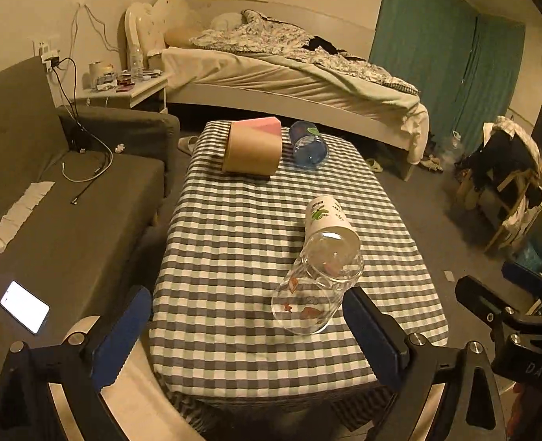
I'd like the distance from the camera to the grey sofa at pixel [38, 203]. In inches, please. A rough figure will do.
Roughly 19 inches.
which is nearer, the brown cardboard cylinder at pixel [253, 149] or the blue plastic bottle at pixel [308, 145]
Looks like the brown cardboard cylinder.
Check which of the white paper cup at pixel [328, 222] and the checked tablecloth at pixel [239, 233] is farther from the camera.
The checked tablecloth sits farther back.
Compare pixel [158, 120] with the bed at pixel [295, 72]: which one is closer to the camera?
Pixel [158, 120], by the look of it.
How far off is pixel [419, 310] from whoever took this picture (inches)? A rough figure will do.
11 inches, roughly.
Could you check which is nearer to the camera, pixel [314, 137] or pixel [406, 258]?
Closer: pixel [406, 258]
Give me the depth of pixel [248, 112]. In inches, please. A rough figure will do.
Approximately 60 inches.
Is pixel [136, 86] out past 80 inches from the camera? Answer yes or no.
No
